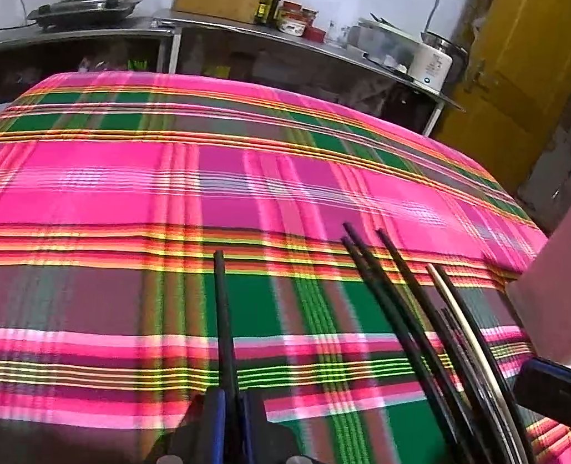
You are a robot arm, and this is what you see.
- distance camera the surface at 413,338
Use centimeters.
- about 17.7 cm
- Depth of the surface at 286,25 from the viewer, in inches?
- about 47.6 in
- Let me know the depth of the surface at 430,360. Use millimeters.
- about 166 mm
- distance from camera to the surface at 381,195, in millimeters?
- about 291 mm
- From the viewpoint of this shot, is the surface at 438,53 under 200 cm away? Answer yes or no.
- yes
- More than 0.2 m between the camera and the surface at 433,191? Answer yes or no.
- yes
